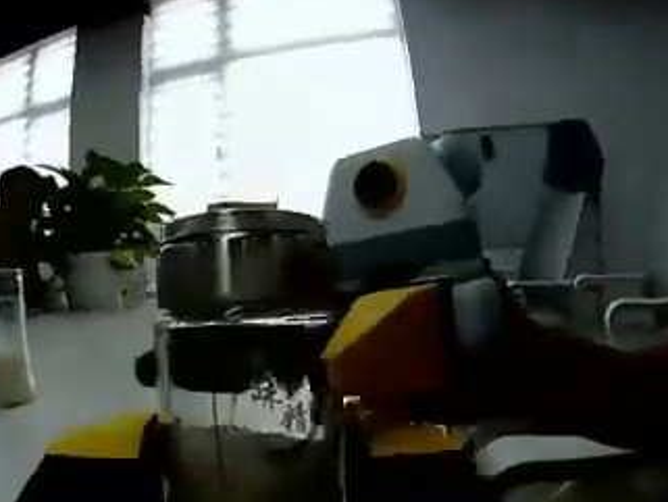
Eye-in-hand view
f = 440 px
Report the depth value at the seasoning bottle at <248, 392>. Roughly 0.08 meters
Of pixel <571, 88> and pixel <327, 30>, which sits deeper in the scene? Pixel <327, 30>
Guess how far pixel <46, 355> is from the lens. Roughly 0.47 meters
